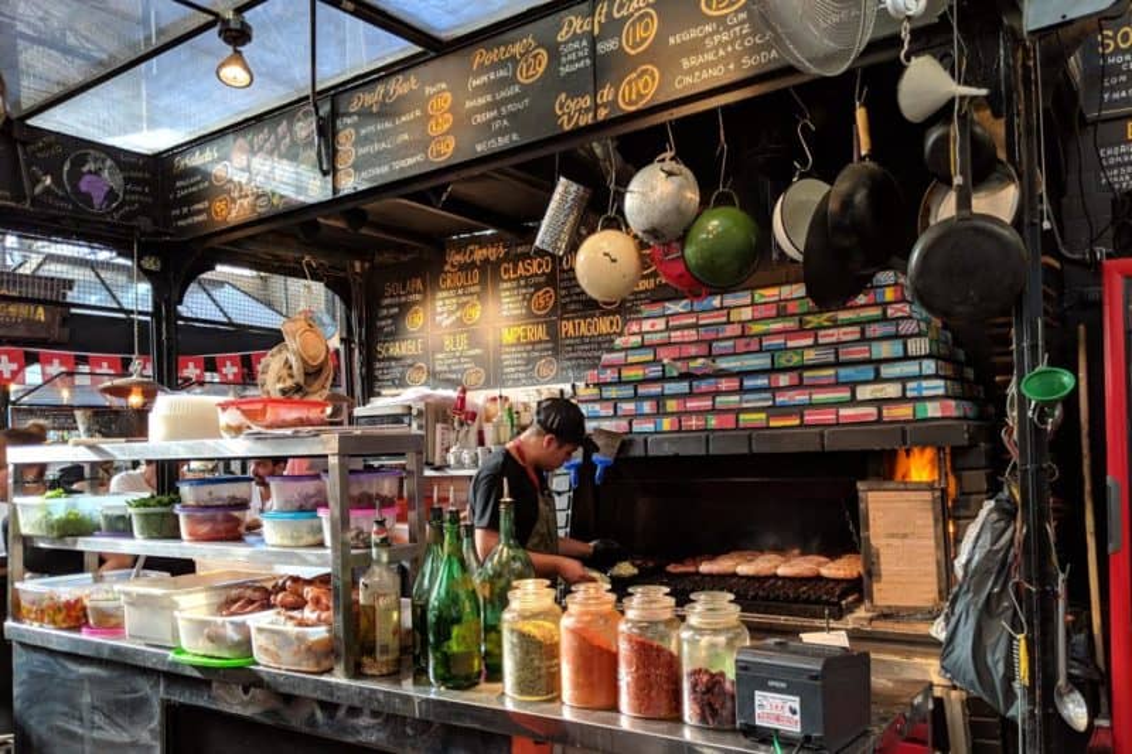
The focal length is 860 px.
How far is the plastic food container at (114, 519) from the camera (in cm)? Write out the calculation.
Opposite edges: (121, 501), (121, 536)
Real size ≈ 12.3 cm
Size in the image = 536 - 501 = 35 px
Depth = focal length · real size / size in the image = 860 · 12.3 / 35 = 302.2 cm
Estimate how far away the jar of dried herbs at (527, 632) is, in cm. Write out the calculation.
Opposite edges: (531, 579), (531, 702)
Real size ≈ 27.7 cm
Size in the image = 702 - 579 = 123 px
Depth = focal length · real size / size in the image = 860 · 27.7 / 123 = 193.7 cm
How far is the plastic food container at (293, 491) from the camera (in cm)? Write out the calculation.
Opposite edges: (269, 493), (327, 492)
Real size ≈ 16.2 cm
Size in the image = √((327 - 269)² + (493 - 492)²) = 58 px
Depth = focal length · real size / size in the image = 860 · 16.2 / 58 = 240.2 cm
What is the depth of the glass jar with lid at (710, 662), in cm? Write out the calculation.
Opposite edges: (720, 599), (700, 728)
Real size ≈ 26.4 cm
Size in the image = √((720 - 700)² + (728 - 599)²) = 131 px
Depth = focal length · real size / size in the image = 860 · 26.4 / 131 = 173.3 cm
